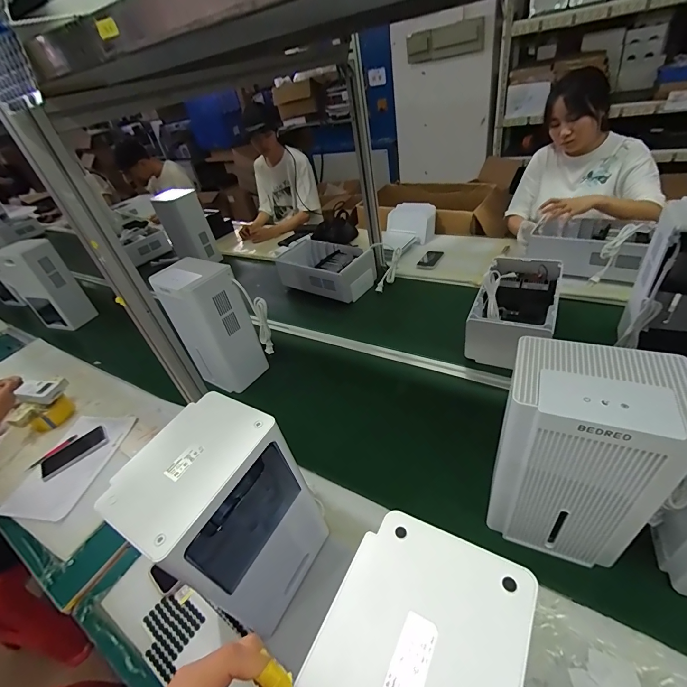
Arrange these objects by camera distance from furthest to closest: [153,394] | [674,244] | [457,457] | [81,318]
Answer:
1. [81,318]
2. [153,394]
3. [457,457]
4. [674,244]

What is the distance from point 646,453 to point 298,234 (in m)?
1.78

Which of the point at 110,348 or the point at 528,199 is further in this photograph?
the point at 110,348

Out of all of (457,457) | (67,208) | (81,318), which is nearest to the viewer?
(67,208)

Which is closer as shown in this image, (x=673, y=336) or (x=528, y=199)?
(x=673, y=336)

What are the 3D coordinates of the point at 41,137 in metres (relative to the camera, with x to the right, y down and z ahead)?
(-0.432, -0.295, 0.515)

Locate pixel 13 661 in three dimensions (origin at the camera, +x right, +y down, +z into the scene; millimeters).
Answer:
(-1235, 1189, 1347)

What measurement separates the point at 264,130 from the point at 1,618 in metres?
2.18

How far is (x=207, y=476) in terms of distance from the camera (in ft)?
1.39

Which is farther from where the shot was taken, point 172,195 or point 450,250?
point 172,195

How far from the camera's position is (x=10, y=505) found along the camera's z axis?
2.861 ft

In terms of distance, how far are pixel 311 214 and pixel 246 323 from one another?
4.111 ft

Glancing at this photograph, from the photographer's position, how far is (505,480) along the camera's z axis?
0.55 metres

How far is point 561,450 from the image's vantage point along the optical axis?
44.5 centimetres

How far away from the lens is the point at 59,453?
0.98 m

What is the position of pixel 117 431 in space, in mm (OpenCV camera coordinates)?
(-623, 242, 996)

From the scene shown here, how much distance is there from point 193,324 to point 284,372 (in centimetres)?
28.4

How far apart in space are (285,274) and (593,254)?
108.5 cm

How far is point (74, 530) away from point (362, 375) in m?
0.74

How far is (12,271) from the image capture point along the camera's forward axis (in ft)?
4.71

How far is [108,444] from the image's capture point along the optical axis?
3.165ft

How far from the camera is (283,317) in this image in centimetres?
143.7

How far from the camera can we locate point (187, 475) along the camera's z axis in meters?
0.43
